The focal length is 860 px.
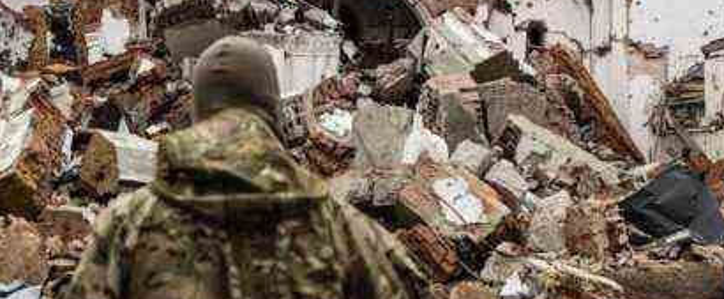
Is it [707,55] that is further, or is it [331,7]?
[331,7]

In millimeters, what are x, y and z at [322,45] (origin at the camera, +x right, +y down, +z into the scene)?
(-590, -1533, 12695)

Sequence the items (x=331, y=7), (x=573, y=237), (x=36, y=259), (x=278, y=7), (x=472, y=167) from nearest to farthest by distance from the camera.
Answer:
(x=36, y=259) < (x=573, y=237) < (x=472, y=167) < (x=278, y=7) < (x=331, y=7)

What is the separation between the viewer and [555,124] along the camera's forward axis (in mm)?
12416

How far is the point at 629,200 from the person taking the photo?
28.4 ft

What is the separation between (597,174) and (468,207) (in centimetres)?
287

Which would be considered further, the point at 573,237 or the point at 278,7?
the point at 278,7

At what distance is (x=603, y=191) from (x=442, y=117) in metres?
2.24

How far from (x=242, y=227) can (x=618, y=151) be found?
13.5 meters

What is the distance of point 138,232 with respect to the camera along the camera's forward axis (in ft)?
5.62

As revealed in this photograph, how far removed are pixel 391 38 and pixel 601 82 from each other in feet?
14.1

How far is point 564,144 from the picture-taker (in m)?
11.1

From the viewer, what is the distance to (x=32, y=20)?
14.6 meters

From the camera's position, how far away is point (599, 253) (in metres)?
7.46

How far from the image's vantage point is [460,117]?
11372 mm

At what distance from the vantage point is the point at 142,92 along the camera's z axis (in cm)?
1138

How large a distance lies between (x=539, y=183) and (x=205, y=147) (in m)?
8.99

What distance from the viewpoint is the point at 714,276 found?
6536 mm

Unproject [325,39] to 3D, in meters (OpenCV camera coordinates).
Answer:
(-0.54, -1.62, 12.75)

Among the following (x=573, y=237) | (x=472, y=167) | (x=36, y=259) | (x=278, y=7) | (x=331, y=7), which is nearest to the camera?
(x=36, y=259)

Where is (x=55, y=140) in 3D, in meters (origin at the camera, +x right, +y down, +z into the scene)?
(-3.16, -0.09, 8.62)

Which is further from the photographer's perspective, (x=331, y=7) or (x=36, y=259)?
(x=331, y=7)

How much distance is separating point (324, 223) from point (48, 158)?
22.5 ft
